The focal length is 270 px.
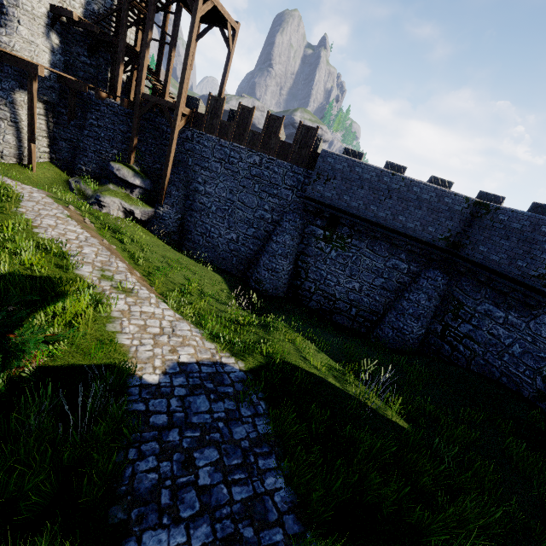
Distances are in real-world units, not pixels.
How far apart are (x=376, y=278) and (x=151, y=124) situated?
17.4 meters

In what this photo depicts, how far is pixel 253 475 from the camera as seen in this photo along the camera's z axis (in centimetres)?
477

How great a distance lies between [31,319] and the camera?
5645 mm

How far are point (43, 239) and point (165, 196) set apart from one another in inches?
394

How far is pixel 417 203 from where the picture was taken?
1367 centimetres

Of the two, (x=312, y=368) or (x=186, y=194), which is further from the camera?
(x=186, y=194)

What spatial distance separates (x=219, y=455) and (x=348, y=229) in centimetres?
1325

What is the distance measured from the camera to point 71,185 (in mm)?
17766

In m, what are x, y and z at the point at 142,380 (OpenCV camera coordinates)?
(-2.74, 2.27, 5.75)

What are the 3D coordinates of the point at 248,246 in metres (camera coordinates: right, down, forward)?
(-1.60, -1.77, 17.98)

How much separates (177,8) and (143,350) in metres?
20.8

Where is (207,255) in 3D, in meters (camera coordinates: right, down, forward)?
(-4.60, -1.23, 19.23)

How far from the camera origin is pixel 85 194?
17531 millimetres

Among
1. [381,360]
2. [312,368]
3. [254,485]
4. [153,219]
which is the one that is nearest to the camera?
[254,485]

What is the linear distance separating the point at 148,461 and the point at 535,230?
49.1 feet

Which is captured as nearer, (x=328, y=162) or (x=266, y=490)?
(x=266, y=490)

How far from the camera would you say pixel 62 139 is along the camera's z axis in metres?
18.7

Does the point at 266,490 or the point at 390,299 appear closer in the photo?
the point at 266,490

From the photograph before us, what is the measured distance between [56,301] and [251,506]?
6.33 m

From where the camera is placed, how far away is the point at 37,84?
673 inches

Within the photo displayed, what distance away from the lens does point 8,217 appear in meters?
10.1

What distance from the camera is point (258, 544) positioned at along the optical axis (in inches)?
155

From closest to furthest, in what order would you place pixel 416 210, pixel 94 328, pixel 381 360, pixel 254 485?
pixel 254 485 < pixel 94 328 < pixel 381 360 < pixel 416 210
